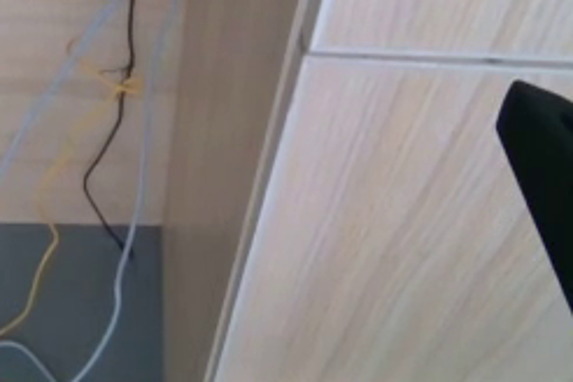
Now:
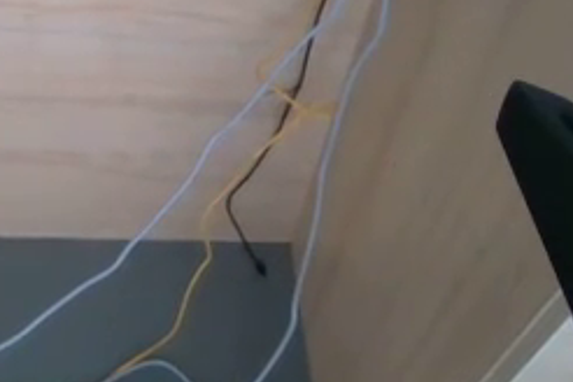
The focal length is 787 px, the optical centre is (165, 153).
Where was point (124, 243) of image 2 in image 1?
out of view
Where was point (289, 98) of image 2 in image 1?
[122, 78]
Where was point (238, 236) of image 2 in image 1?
[98, 219]
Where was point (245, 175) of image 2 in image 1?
[99, 157]
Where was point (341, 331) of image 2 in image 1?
[173, 312]
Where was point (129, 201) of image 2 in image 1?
out of view
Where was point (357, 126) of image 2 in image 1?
[182, 105]
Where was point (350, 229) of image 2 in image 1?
[177, 208]
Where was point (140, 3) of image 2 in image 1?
out of view
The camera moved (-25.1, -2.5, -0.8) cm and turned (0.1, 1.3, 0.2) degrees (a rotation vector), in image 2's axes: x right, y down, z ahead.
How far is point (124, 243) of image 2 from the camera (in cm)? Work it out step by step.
In image 1: out of view, so can't triangulate
Depth by eye: about 131.5 cm
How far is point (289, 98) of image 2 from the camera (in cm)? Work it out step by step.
In image 1: (122, 78)
Lens distortion: small
With the camera's turn undone = (122, 78) rotated by (-0.1, -1.3, -0.2) degrees = (104, 79)
Shift in x = 104 - 289 = -185 px
Pixels from centre = 104 - 165 = -61 px
Depth = (focal length * move right - pixels from centre * move ahead) / shift = (787 * (-25.1) - (-61) * (-0.8)) / (-185) = (-19753.7 - 48.8) / (-185) = -19802.5 / (-185) = 107.0 cm
